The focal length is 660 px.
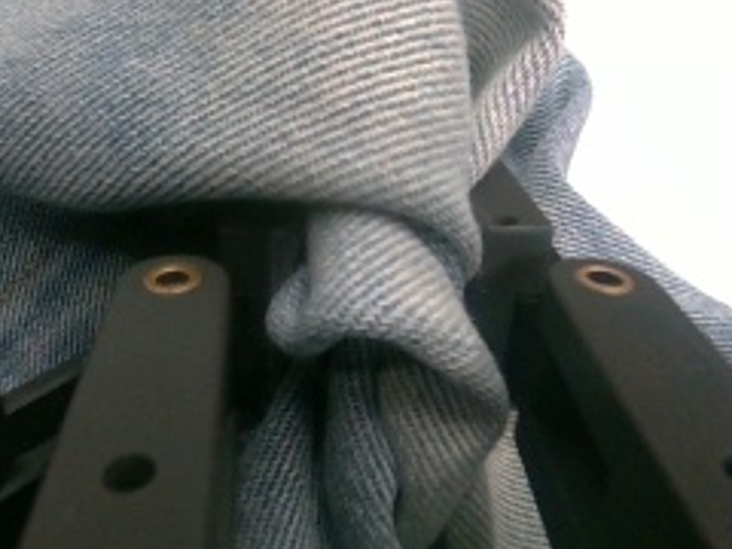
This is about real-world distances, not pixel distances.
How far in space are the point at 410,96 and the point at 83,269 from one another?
54 millimetres

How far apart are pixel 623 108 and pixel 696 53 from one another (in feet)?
0.224

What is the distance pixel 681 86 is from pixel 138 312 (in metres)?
0.372

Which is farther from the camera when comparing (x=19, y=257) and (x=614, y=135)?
(x=614, y=135)

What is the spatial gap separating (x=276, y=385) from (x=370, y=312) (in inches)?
0.82

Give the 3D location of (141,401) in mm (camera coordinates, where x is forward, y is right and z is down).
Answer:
(57, -20, 11)

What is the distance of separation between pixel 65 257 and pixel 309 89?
0.158 feet

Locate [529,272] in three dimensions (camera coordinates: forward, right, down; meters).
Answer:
(0.082, 0.020, 0.000)

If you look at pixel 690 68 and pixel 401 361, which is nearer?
pixel 401 361

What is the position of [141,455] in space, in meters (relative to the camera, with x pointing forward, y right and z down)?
(0.052, -0.018, 0.015)

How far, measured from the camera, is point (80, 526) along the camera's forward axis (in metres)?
0.047

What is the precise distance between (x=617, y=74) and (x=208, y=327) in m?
0.349

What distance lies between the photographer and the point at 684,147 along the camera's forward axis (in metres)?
0.351

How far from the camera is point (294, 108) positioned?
6.6cm

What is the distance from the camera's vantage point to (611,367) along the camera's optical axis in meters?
0.066

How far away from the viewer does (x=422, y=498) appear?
0.075m

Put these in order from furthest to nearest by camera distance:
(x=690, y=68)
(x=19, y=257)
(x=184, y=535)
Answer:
(x=690, y=68) > (x=19, y=257) > (x=184, y=535)

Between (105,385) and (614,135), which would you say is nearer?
(105,385)

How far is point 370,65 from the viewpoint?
6.7 centimetres

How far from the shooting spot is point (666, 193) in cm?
33.8

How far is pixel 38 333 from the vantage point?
0.091 metres

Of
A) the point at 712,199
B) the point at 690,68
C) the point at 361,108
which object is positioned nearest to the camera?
the point at 361,108

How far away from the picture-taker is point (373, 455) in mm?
73
